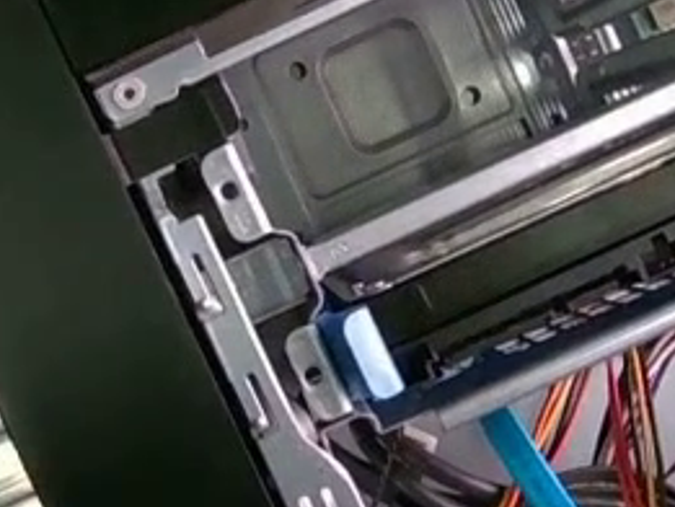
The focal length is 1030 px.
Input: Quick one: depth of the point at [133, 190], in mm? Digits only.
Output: 170
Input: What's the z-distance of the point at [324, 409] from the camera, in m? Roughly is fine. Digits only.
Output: 0.18
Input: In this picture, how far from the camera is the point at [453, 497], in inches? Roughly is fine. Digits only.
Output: 11
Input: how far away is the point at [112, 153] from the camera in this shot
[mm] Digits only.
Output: 166
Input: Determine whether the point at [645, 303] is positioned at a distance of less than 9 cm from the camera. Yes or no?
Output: No.
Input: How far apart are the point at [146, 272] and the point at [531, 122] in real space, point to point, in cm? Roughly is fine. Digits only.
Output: 21
